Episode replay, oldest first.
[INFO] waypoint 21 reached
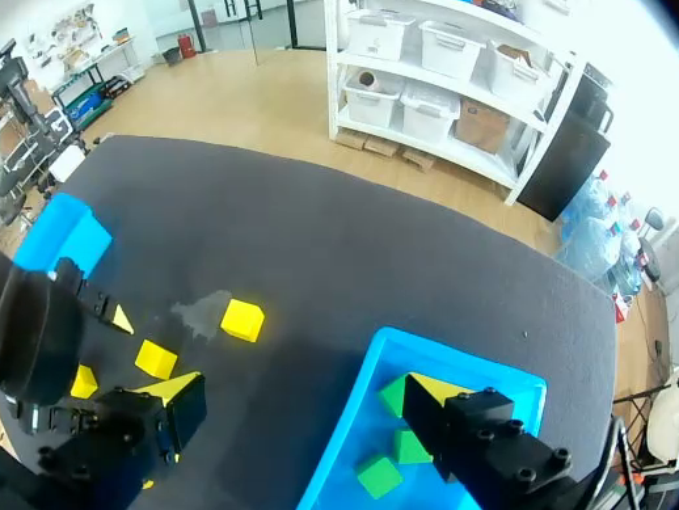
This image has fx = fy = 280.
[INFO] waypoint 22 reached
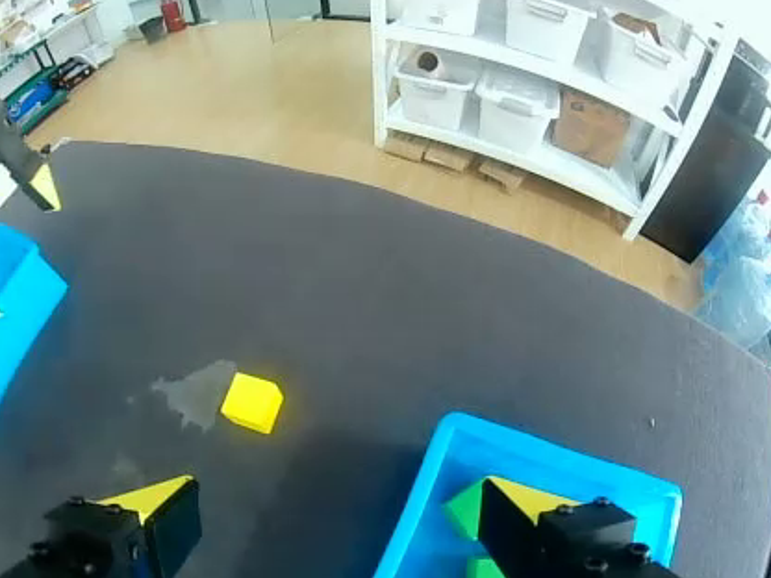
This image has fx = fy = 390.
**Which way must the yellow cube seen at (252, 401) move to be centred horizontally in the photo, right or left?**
Right

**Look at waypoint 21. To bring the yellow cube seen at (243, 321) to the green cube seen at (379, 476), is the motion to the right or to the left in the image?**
Right

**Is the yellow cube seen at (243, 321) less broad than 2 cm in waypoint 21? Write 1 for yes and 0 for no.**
0

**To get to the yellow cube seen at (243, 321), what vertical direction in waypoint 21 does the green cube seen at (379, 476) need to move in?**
Up

